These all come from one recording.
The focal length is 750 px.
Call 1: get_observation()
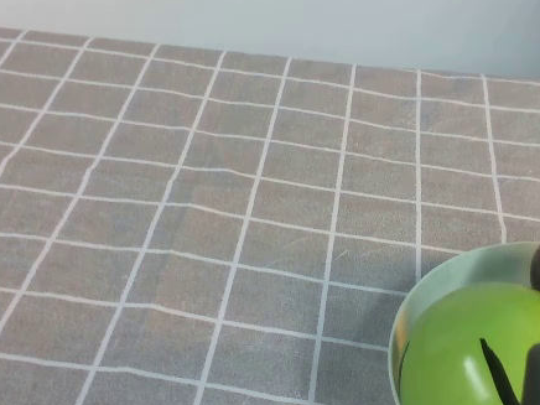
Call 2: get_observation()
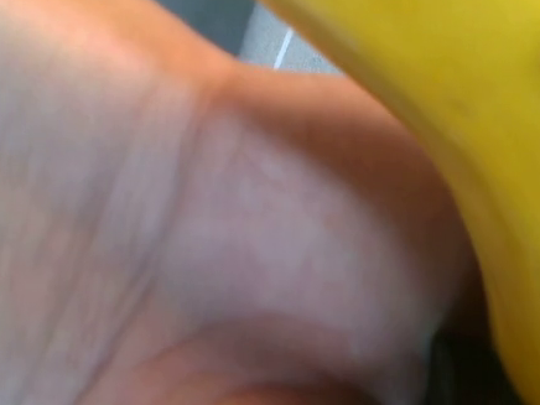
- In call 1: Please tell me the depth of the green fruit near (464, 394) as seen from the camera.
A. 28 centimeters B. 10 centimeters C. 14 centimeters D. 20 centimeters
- A.
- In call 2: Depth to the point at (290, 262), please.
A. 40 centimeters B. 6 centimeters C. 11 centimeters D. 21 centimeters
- C.
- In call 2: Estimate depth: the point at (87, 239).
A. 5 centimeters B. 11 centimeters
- B.
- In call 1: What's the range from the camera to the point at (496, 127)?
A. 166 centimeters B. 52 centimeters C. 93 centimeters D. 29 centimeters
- B.
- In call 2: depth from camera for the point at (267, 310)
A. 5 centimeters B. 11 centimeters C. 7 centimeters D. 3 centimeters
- B.
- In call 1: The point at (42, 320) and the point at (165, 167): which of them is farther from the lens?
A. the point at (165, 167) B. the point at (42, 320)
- A.
